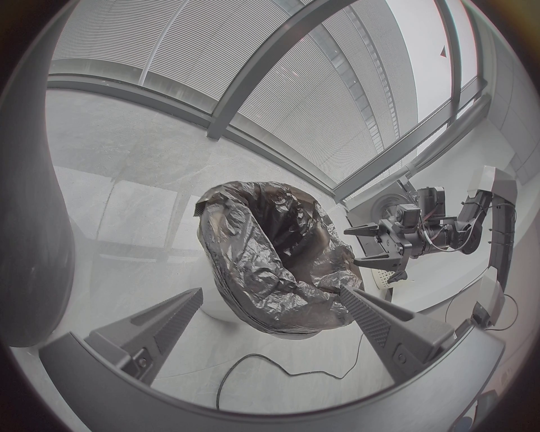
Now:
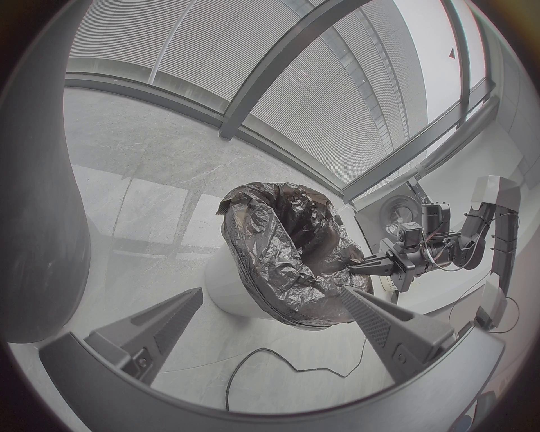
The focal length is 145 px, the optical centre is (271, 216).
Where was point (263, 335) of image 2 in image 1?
[253, 340]
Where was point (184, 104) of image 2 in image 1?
[171, 104]
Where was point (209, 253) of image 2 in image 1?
[194, 257]
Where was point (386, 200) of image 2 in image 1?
[377, 199]
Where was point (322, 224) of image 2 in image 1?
[309, 225]
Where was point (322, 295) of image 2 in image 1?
[305, 303]
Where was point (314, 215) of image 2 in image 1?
[300, 215]
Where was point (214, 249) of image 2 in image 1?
[199, 251]
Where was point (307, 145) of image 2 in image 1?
[297, 145]
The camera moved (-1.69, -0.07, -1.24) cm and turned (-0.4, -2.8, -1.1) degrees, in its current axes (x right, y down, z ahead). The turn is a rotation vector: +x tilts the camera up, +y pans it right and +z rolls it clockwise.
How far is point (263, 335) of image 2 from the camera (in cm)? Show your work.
Match in image 1: (253, 340)
Lens distortion: too large to triangulate
Estimated depth ≈ 31.6 cm
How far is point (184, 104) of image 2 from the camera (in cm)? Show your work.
Match in image 1: (171, 104)
Lens distortion: too large to triangulate
Estimated depth ≈ 50.6 cm
